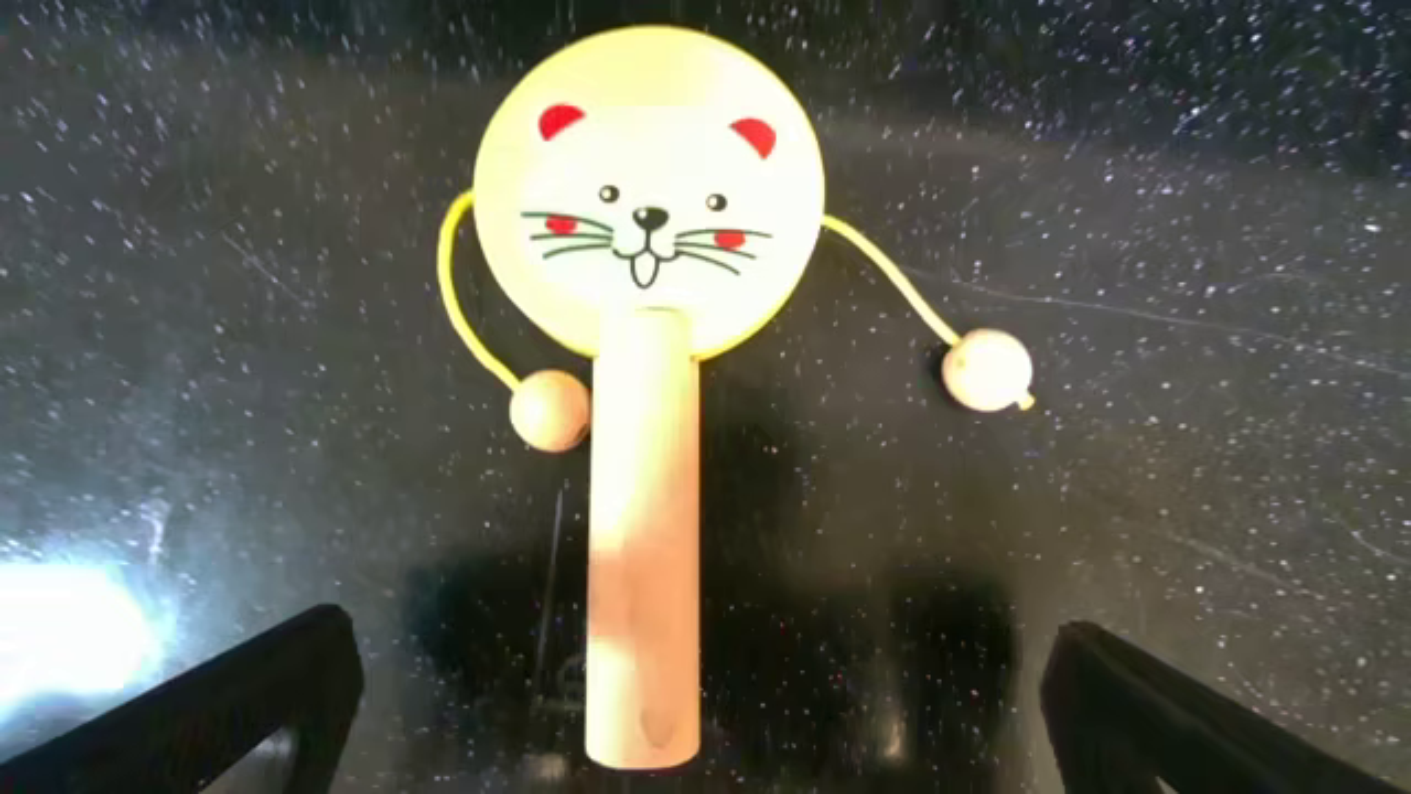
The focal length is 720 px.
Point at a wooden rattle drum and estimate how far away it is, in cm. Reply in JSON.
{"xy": [651, 199], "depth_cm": 10.1}
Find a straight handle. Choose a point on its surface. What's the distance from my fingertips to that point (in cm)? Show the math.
Where the fingertips would meet: at (704, 659), depth: about 9.7 cm
Straight handle: at (642, 550), depth: about 9.5 cm
Ahead = object depth - fingertip depth = 9.5 - 9.7 = -0.2 cm
Right of the fingertips: about -0.8 cm
Down from the fingertips: about -1.5 cm
Straight-line distance = sqrt(ahead^2 + right^2 + down^2) = sqrt((-0.2)^2 + (-0.8)^2 + (-1.5)^2) = 1.7 cm
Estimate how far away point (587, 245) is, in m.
0.100
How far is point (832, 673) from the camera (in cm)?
10.9
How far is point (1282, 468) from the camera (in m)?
0.111
